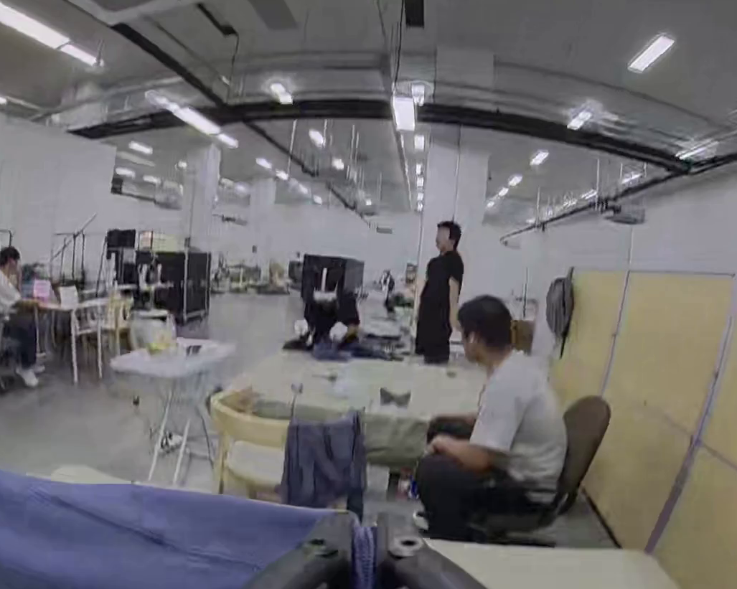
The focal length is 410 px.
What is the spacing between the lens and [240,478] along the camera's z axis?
140.1cm

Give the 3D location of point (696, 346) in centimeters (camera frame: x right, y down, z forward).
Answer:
(138.4, 17.7, 134.7)

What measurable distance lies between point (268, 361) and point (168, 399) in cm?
87.8

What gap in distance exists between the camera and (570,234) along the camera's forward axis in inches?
130.38

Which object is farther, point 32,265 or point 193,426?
point 32,265

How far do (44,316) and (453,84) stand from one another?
6602mm

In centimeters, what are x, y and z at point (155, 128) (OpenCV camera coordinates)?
(-383.3, -312.0, 644.2)

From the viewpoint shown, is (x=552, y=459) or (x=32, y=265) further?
(x=32, y=265)

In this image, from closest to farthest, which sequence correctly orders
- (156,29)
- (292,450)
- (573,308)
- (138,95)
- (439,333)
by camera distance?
(292,450) < (573,308) < (439,333) < (156,29) < (138,95)

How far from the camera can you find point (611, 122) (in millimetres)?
5850

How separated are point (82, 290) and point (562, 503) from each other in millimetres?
5553

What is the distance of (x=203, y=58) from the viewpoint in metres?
6.778

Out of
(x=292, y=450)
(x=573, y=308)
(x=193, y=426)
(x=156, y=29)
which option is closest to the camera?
(x=292, y=450)

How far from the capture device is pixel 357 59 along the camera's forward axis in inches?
261.58

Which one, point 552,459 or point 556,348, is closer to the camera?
point 552,459

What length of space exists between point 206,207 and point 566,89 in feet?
23.553

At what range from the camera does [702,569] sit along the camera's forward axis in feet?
2.896

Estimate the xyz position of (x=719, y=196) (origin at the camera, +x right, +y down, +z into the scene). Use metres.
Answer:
(5.929, -1.894, 5.159)

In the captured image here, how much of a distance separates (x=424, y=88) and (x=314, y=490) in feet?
21.004

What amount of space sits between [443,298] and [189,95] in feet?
20.018

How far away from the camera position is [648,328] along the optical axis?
179.3cm

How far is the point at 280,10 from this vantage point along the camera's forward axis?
18.046ft

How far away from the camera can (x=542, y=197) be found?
7874 millimetres
